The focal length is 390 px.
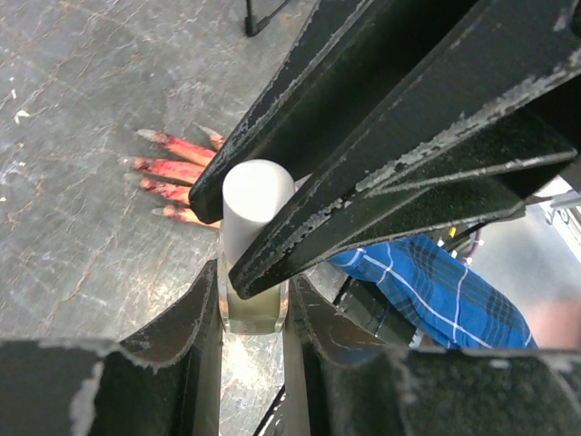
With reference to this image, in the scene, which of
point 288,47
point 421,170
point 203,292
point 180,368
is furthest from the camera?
point 288,47

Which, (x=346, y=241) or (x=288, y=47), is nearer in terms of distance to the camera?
(x=346, y=241)

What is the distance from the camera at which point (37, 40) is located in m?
0.316

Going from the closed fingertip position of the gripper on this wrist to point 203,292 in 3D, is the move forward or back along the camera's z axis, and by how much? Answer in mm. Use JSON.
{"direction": "back", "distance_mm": 44}

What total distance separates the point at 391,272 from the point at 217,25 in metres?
0.329

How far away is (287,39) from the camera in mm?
489

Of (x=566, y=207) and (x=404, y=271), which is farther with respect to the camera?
(x=566, y=207)

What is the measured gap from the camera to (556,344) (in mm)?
688

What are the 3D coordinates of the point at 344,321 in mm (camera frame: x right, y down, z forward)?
(12, 24, 91)

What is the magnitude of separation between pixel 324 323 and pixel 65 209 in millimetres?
285

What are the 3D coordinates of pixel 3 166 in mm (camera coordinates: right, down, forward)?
(-219, -39, 281)

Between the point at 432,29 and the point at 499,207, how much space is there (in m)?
0.050

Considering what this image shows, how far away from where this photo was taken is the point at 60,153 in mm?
307

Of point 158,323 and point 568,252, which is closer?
point 158,323

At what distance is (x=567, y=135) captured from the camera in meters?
0.089

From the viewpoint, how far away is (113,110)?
34.1 centimetres

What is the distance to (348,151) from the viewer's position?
2.85 inches

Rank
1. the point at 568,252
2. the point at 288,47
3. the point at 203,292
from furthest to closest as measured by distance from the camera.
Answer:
the point at 568,252 → the point at 288,47 → the point at 203,292

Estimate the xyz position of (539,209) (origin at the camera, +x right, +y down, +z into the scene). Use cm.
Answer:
(46.7, -1.6, 77.1)

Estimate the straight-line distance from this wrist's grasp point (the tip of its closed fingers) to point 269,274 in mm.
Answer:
60

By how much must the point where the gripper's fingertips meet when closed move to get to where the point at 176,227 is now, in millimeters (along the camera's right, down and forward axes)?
(-90, -10, 202)

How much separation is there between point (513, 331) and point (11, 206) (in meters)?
0.551

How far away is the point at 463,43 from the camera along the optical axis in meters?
0.062

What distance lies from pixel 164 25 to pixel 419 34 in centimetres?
38.1

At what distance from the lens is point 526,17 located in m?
0.058

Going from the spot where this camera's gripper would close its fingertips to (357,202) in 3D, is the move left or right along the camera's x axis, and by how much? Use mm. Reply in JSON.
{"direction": "right", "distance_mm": 26}
